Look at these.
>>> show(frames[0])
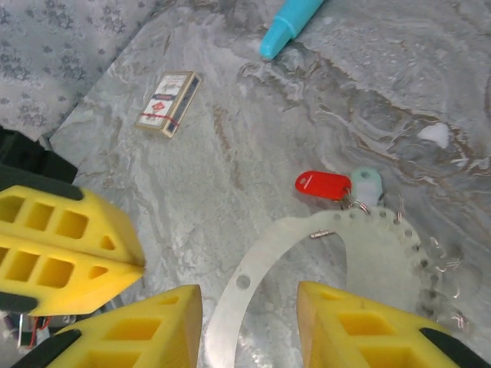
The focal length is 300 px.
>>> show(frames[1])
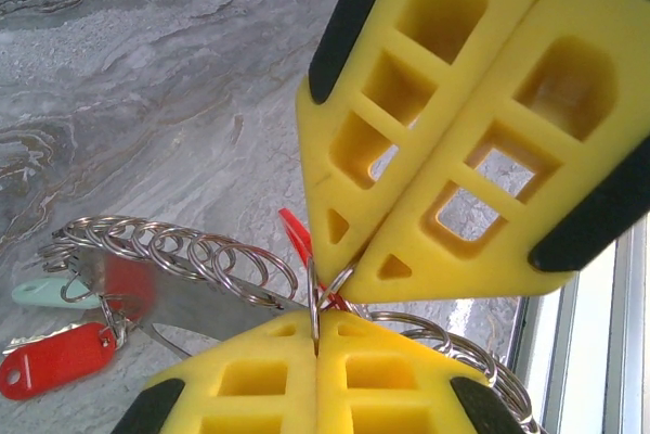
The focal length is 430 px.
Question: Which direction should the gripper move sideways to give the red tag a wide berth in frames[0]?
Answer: Left

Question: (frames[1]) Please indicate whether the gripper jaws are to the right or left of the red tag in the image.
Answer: Right

